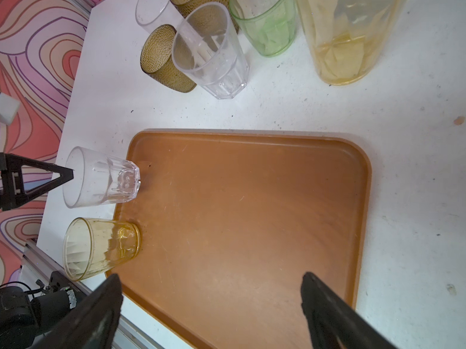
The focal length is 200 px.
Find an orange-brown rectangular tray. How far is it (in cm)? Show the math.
Location: (248, 208)
Edge pixels: (142, 235), (362, 249)
Apparent size = sqrt((362 - 142)^2 + (249 - 235)^2) = 220 px
Real size ≈ 30.7 cm
Depth = focal length * real size / apparent size = 200 * 30.7 / 220 = 27.9 cm
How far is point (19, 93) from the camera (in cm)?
56.2
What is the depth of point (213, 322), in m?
0.259
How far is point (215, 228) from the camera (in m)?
0.280
